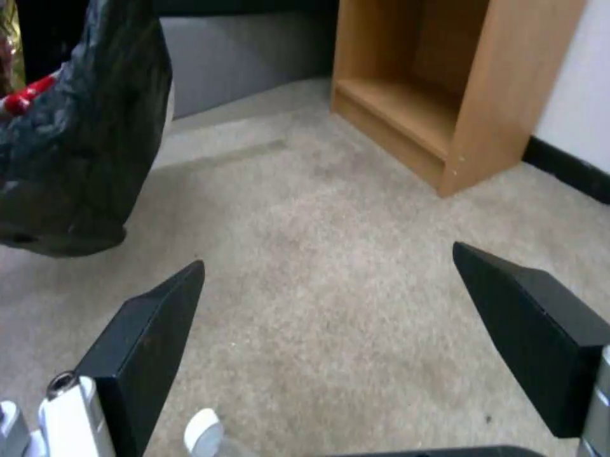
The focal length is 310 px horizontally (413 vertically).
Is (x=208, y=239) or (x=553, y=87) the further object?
(x=553, y=87)

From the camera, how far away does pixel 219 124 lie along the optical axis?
0.776 meters

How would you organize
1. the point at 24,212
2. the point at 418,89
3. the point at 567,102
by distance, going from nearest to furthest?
the point at 24,212
the point at 567,102
the point at 418,89

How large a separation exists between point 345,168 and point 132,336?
2.042 ft

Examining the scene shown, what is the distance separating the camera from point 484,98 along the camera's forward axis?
56.9 cm

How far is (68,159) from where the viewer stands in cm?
23.8

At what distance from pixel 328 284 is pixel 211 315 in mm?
166

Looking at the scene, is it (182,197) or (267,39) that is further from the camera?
(267,39)

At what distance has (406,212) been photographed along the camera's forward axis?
588 mm

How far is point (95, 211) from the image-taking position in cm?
27.1

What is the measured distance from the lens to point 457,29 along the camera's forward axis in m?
0.841

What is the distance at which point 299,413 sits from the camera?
0.333 m

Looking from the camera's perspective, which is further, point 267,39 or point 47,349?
point 267,39

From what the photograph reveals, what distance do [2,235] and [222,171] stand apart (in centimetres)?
40.9

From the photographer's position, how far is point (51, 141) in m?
0.223

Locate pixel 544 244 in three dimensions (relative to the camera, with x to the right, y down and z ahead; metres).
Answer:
(0.429, 0.027, 0.555)

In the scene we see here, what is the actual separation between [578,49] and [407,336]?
2.093ft

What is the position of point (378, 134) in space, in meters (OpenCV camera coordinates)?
(0.178, -0.163, 0.759)

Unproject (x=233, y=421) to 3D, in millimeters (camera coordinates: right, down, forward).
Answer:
(-74, 154, 323)

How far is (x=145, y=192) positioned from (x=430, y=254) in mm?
510

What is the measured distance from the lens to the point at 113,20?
23.5 cm

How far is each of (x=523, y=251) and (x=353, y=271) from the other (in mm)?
311

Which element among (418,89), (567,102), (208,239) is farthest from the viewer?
(418,89)
